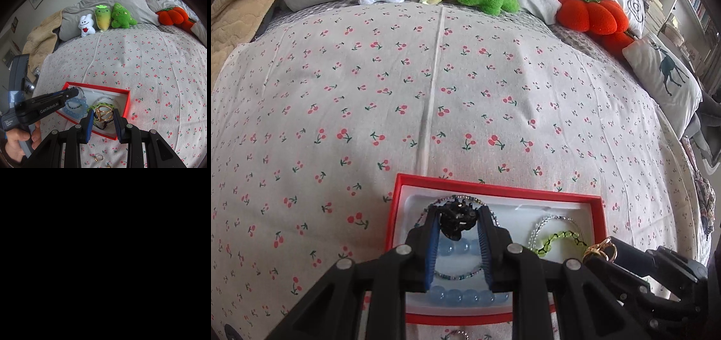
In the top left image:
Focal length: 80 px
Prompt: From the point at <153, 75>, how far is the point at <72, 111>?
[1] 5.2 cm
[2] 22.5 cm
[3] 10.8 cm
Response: 2

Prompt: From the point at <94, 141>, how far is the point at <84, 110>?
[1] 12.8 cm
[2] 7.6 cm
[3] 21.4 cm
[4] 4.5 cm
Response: 2

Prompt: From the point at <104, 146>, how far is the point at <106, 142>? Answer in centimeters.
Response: 1.2 cm.

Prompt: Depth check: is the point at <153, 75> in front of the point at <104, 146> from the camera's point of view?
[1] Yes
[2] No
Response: 2

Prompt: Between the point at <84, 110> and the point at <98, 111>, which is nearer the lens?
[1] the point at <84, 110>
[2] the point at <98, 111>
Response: 2

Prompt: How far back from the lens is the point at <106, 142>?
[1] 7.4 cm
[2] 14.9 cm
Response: 2

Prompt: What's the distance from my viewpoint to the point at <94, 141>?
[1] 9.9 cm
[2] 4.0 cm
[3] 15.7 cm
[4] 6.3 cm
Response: 3

